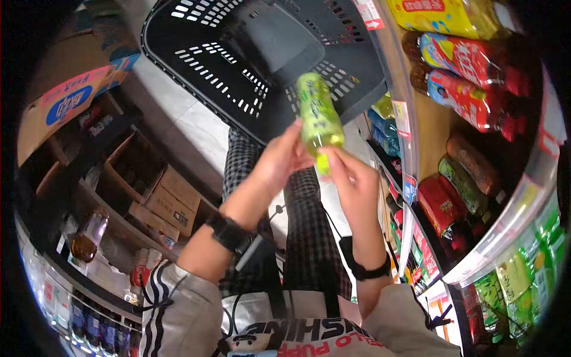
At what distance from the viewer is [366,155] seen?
2.971 feet

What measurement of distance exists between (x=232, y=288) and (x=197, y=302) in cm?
16.1

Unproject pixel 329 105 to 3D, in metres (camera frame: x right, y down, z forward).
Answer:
(0.056, -0.125, 0.259)

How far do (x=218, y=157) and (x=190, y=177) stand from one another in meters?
0.19

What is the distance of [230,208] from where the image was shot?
9.09 inches

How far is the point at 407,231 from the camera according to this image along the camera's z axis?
653mm

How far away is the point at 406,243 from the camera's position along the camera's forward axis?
73.7 cm

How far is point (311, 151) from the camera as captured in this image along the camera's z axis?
0.25m

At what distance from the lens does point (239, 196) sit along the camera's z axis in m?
0.23

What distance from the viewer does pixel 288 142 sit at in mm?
251

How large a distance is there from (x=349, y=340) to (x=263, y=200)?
21.5cm

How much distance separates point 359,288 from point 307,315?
0.373ft

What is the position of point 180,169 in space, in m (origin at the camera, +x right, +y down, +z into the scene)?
(-0.600, -0.091, 0.838)

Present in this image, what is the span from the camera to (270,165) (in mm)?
243

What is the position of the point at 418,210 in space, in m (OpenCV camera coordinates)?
(0.375, 0.071, 0.453)

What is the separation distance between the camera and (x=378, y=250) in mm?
234
